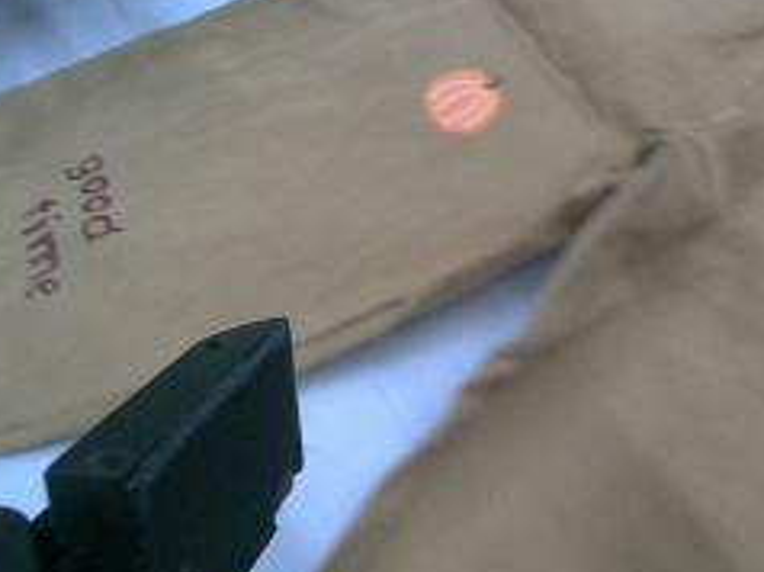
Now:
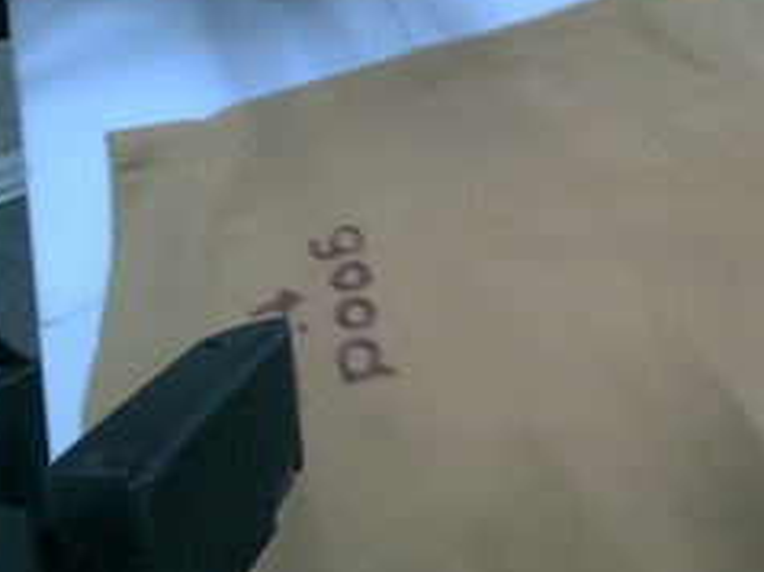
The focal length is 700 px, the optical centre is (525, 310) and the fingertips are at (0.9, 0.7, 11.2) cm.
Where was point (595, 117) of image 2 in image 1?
[266, 60]
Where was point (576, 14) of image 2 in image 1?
out of view
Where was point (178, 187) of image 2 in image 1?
out of view
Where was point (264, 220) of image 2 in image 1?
[30, 163]
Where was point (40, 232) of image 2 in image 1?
out of view
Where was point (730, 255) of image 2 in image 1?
[349, 123]
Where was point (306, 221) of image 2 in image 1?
[62, 159]
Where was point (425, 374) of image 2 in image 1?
[145, 226]
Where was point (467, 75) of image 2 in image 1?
[173, 50]
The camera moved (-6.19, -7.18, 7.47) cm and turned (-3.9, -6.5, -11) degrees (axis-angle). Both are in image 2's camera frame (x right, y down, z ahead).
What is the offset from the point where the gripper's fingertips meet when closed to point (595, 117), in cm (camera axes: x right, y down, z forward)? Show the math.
Match in image 1: (266, 60)
Lens distortion: small
Without the rotation = (266, 60) rotated by (3.9, 6.5, 11) degrees = (403, -24)
Parallax in x = 403 − 595 = -192 px
Pixels from centre = 403 − 525 = -122 px
Depth = (focal length × move right − pixels from centre × move ahead) ÷ parallax = (700 × (-6.19) − (-122) × 7.47) ÷ (-192) = (-4333 − (-911.34)) ÷ (-192) = -3421.66 ÷ (-192) = 17.8 cm
Right of the camera = (x − centre x) × depth ÷ focal length = (595 − 525) × 17.8 ÷ 700 = 1.8 cm
Down from the camera = (y − centre y) × depth ÷ focal length = (117 − 310) × 17.8 ÷ 700 = -4.9 cm
From the fingertips = (right, down, depth) − fingertips = (1.8, -4.9, 17.8) − (0.9, 0.7, 11.2) = (0.9, -5.6, 6.6) cm
Between the fingers? no
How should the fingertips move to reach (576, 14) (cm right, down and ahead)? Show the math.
Match in image 1: out of view, so can't triangulate
Depth by eye ≈ 19.2 cm
Right of the camera = (x − centre x) × depth ÷ focal length = (576 − 525) × 19.2 ÷ 700 = 1.4 cm
Down from the camera = (y − centre y) × depth ÷ focal length = (14 − 310) × 19.2 ÷ 700 = -8.1 cm
From the fingertips = (right, down, depth) − fingertips = (1.4, -8.1, 19.2) − (0.9, 0.7, 11.2) = (0.5, -8.8, 8.0) cm
Between the fingers? no
